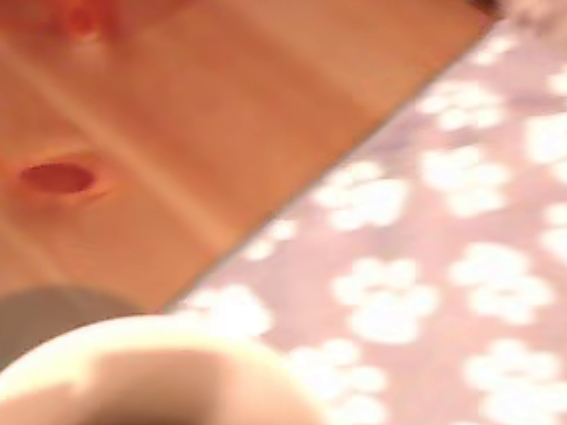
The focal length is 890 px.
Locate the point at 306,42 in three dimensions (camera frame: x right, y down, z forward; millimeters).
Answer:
(9, -70, 374)

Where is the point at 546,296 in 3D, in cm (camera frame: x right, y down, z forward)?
(8.9, 2.9, 30.7)

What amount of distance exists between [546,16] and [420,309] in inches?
12.01

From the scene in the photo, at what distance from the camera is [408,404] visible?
0.273 meters

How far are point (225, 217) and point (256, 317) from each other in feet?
0.142

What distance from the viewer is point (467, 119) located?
35.4 centimetres

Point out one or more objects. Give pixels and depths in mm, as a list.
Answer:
- coffee cup (128, 388): 195 mm

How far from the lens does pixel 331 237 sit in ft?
1.011

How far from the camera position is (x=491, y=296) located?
30.3cm

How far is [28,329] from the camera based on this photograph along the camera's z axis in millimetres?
270

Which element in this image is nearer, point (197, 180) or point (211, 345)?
point (211, 345)

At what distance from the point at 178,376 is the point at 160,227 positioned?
11.5 cm

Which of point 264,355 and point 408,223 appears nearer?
point 264,355

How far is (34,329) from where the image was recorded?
27.0 centimetres

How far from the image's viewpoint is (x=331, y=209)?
316mm

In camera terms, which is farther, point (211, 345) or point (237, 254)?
point (237, 254)

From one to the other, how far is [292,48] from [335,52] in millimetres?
18

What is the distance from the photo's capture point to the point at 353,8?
0.391 m
